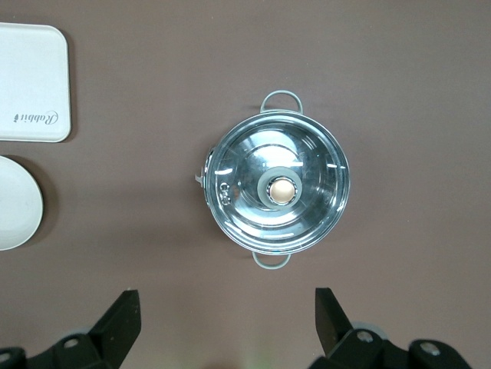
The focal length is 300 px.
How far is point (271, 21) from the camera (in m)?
0.581
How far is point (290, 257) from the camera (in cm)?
65.2
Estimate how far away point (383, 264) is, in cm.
65.9
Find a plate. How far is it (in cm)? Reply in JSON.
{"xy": [21, 197], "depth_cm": 61.0}
